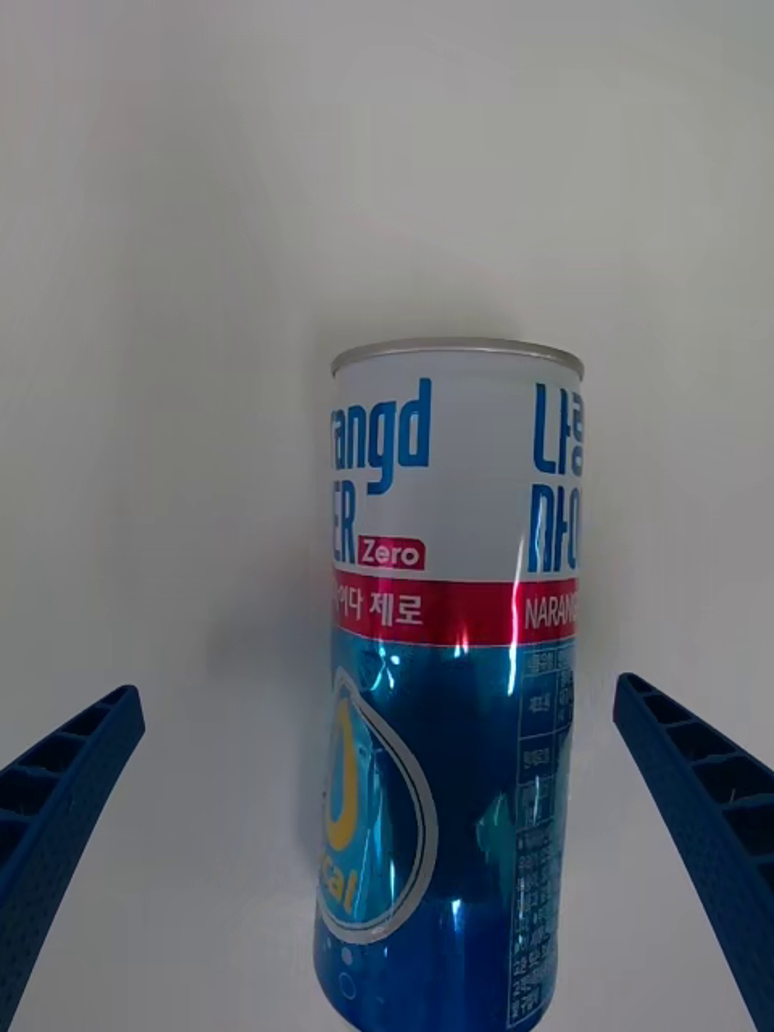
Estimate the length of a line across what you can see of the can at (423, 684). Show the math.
Physical span ≈ 4.7 cm
Edge pixels: (332, 682), (573, 689)
Span in pixels = √((573 - 332)² + (689 - 682)²) = 241 px
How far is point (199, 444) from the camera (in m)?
0.156
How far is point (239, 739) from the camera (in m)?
0.153
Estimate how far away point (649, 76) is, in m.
0.168
